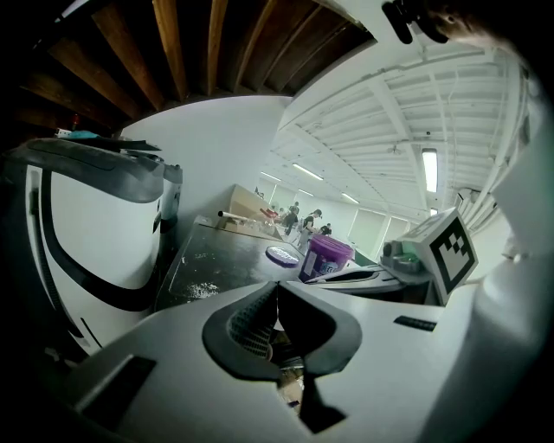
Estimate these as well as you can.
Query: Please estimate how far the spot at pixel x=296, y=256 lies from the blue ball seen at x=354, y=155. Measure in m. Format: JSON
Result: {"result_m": null}
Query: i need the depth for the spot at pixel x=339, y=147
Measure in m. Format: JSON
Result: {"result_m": 2.35}
